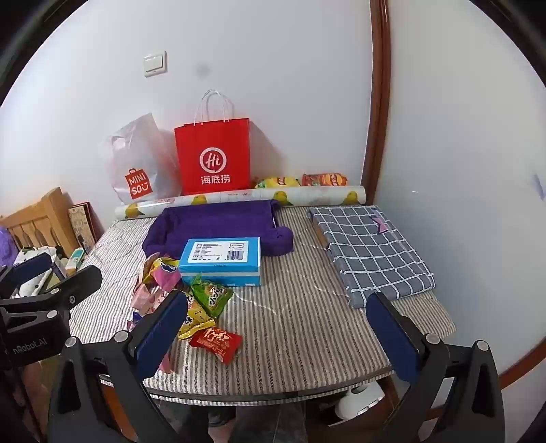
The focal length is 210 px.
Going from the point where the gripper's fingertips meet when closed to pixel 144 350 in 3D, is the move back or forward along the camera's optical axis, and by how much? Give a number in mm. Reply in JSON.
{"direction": "back", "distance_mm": 71}

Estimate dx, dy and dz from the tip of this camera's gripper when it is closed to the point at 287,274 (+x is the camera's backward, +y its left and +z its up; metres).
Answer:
(-0.296, -0.018, -0.056)

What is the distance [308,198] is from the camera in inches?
25.80

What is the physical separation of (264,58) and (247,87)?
119mm

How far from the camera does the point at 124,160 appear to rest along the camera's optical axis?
0.504m

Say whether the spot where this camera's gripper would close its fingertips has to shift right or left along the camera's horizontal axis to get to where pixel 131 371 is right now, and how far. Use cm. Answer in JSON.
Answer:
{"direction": "left", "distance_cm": 5.0}

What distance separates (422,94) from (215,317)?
30.29 inches

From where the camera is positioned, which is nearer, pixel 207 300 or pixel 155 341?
pixel 155 341

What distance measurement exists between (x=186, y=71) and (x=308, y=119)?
1.515 feet

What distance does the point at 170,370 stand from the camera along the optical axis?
0.746 ft

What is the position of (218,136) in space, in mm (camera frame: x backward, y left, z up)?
(-555, 173, 273)

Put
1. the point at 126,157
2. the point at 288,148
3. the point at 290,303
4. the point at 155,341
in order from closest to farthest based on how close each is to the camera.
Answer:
the point at 155,341
the point at 290,303
the point at 126,157
the point at 288,148

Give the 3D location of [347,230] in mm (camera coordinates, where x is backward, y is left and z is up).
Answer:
(-513, -175, -1)

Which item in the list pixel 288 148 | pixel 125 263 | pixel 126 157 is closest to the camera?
pixel 125 263

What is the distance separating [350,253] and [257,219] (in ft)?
0.905

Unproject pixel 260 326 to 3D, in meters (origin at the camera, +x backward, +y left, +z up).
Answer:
(-0.322, 0.029, -0.161)

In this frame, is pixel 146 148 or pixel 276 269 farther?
pixel 146 148

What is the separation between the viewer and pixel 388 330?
0.079m

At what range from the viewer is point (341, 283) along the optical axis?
400 mm

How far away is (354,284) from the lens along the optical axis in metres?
0.361

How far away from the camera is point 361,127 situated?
693 mm

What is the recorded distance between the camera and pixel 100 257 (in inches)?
16.96

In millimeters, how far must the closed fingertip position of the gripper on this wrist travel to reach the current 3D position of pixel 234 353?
221

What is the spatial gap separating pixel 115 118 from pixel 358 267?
92.1 centimetres

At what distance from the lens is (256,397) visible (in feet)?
0.756

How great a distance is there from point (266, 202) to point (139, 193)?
426mm

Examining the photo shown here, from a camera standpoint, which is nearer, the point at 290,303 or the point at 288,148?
the point at 290,303
